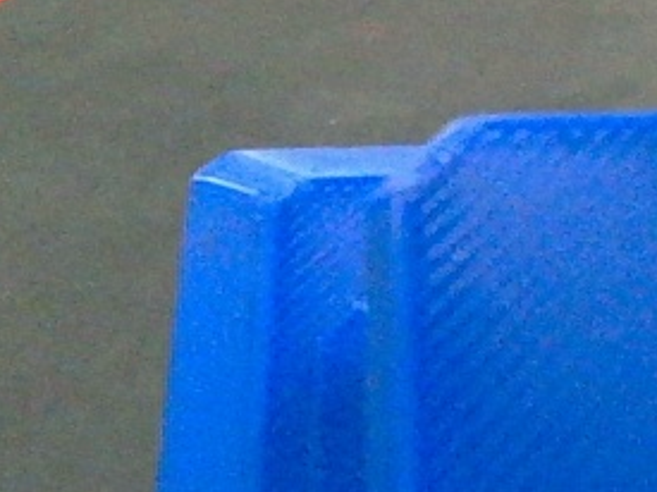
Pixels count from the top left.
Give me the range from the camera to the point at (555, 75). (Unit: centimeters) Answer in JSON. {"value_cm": 79.4}
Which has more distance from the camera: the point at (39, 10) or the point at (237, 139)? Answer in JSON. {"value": "point at (39, 10)"}
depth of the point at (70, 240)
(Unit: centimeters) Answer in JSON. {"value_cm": 59.4}
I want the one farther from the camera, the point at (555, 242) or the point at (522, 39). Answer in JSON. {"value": "point at (522, 39)"}
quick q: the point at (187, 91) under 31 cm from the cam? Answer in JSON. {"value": false}
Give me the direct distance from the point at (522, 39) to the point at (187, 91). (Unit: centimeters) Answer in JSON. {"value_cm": 30.7}
